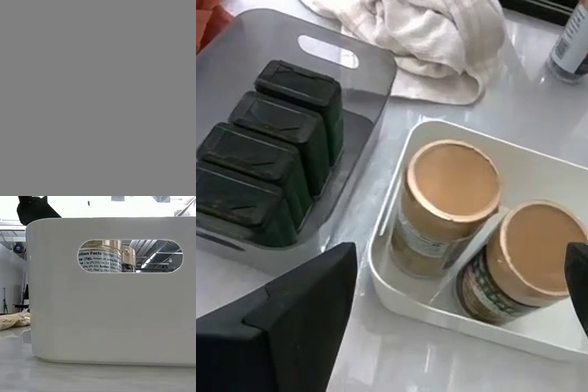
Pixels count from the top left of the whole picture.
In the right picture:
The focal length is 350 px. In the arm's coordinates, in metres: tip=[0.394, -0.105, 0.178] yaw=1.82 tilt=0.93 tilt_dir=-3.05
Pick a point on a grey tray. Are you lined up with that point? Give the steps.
Grey tray: pixel (348, 66)
Where the gripper would land, going straight down: (397, 354)
Gap right in the picture ≈ -0.065 m
Gap up in the picture ≈ 0.234 m
Picture right, in the arm's axes = (cos(yaw), sin(yaw)) = (cos(1.82), sin(1.82)) = (-0.247, 0.969)
Picture up, in the arm's axes = (-sin(yaw), cos(yaw)) = (-0.969, -0.247)
Move = gap right · picture right + gap up · picture up = -0.065 · (-0.247, 0.969) + 0.234 · (-0.969, -0.247) = (-0.211, -0.121) m
Goal = tip + move = (0.394, -0.105) + (-0.211, -0.121) = (0.183, -0.226) m
Distance to move = √((-0.211)² + (-0.121)²) = 0.243 m
Lined up (within 0.02 m)? 0.243 ≥ 0.02, so no
